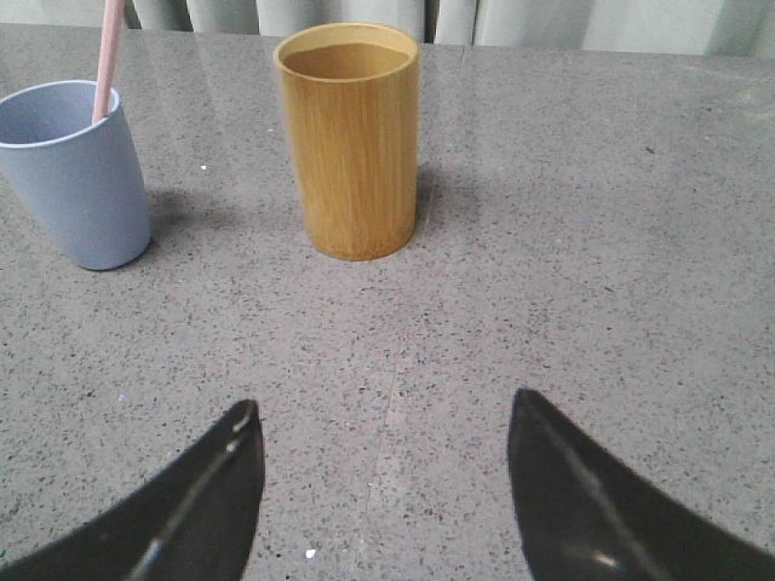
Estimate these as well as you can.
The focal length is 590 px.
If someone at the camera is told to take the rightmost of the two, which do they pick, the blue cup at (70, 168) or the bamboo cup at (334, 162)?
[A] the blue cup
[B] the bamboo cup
[B] the bamboo cup
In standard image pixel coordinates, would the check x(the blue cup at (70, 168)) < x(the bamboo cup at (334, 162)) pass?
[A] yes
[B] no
[A] yes
